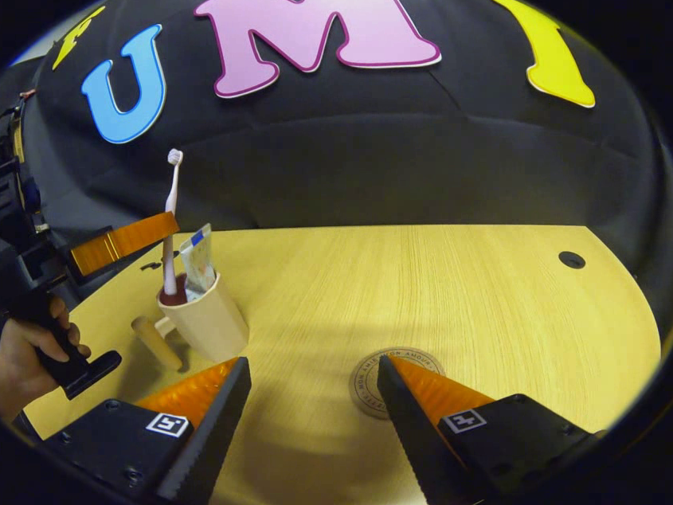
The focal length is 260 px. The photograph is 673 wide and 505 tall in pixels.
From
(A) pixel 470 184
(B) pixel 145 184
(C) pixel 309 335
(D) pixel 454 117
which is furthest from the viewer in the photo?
(B) pixel 145 184

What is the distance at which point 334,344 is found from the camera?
10.34 inches

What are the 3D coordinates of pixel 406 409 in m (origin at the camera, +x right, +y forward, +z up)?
(0.034, 0.093, -0.080)

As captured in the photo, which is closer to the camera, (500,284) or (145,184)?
(500,284)

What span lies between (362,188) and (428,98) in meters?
0.22

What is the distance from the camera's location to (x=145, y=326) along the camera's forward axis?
0.611 ft

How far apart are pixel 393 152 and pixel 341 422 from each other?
416 mm

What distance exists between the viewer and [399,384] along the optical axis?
4.43 inches

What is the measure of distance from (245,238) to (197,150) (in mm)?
256

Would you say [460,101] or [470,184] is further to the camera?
[470,184]

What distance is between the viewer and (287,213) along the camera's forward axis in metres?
0.54

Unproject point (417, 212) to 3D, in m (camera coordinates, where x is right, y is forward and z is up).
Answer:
(0.156, 0.467, 0.086)

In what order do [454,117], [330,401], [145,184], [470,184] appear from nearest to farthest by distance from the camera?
[330,401]
[454,117]
[470,184]
[145,184]

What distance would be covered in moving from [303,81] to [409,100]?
0.17 m

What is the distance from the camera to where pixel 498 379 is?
0.570 ft

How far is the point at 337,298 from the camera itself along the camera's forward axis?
33.6 cm

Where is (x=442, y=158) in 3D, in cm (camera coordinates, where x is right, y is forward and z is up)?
(17.8, 37.2, 17.2)

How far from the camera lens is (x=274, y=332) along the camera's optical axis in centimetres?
29.2

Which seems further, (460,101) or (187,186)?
(187,186)

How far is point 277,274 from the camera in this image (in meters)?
0.42

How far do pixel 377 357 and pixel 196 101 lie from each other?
528mm

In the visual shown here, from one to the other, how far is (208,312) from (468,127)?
1.492 feet

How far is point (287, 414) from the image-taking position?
0.18 metres
